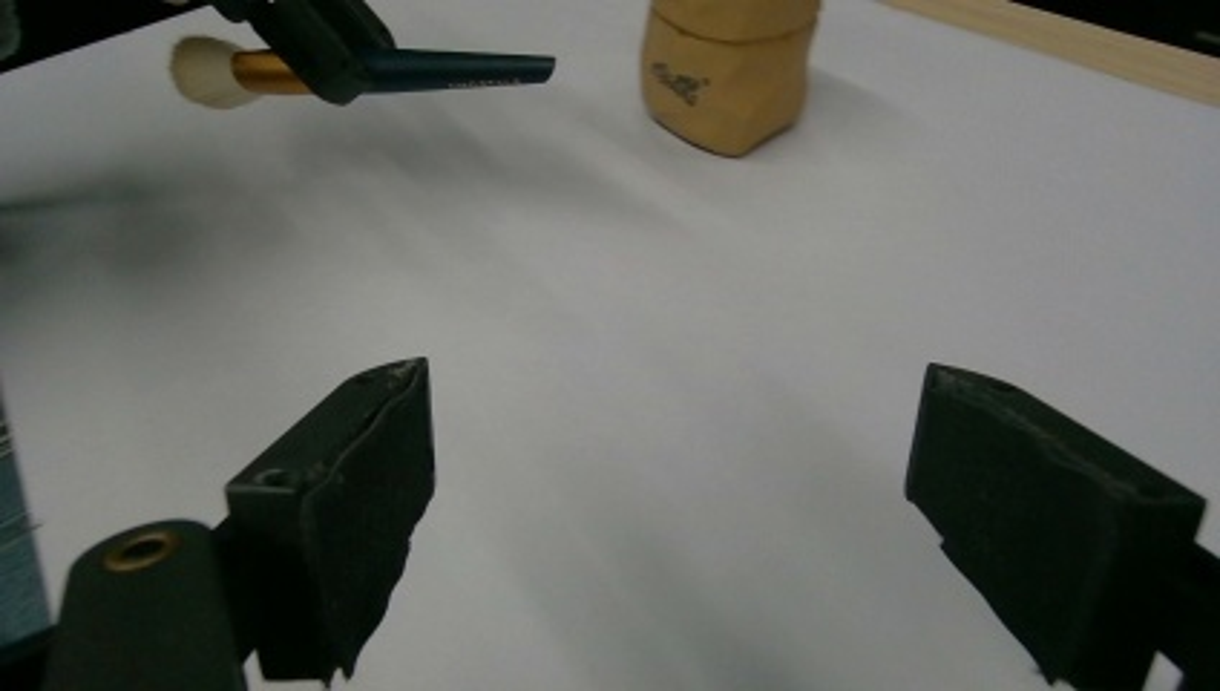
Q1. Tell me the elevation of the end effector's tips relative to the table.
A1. 9.7 cm

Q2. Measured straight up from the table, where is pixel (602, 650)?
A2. 0.0 cm

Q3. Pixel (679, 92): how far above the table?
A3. 3.0 cm

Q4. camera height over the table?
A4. 19.0 cm

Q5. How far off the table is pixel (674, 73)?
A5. 3.8 cm

